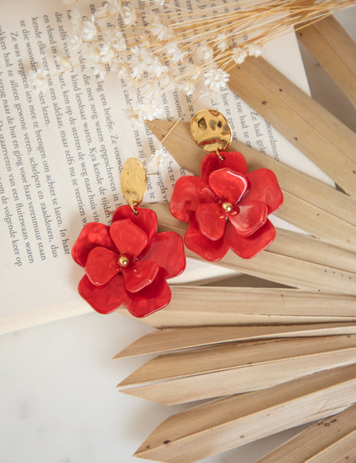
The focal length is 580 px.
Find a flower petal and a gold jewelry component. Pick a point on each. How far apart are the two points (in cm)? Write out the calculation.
Flower petal: pixel (250, 241), depth ≈ 23.5 cm
Gold jewelry component: pixel (133, 182), depth ≈ 24.4 cm
Gap in the image plane ≈ 5.4 cm
Depth gap = 24.4 - 23.5 = 0.9 cm
Straight-line distance = √(gap in the image plane² + depth gap²) = √(5.4² + 0.9²) = 5.5 cm
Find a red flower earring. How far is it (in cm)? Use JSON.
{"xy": [128, 254], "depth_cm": 23.9}
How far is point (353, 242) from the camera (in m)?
0.249
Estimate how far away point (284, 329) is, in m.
0.251
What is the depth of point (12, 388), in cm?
26.5
